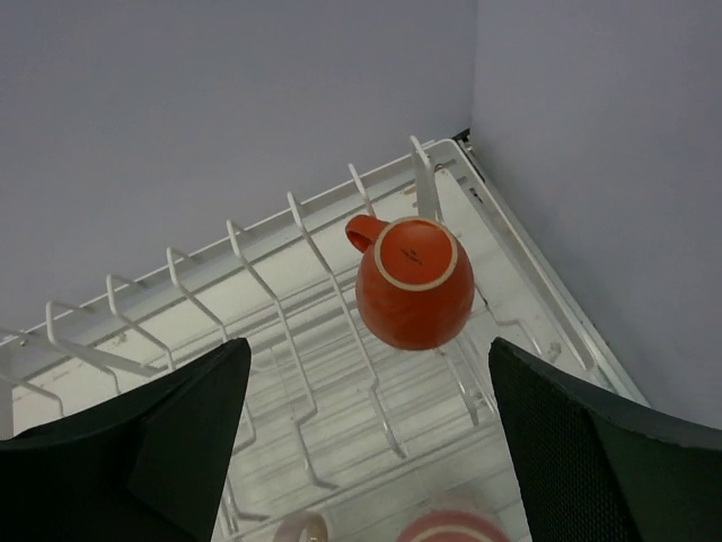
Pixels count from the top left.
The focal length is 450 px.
- Does reaching the orange-red cup at (x=414, y=281) mean moving the hand left or right?
- right
- Determine if the end effector, advanced 0.069 meters along its pointing direction, would still be short of the orange-red cup at (x=414, y=281). Return a boolean.
- false
